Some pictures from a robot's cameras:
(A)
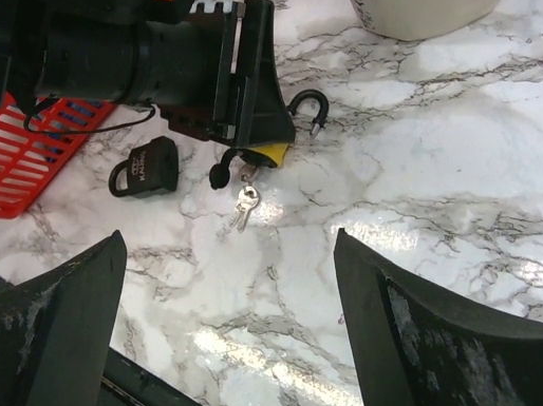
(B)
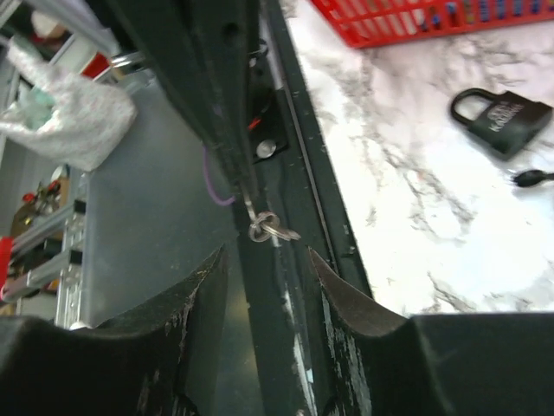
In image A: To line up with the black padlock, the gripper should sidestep left.
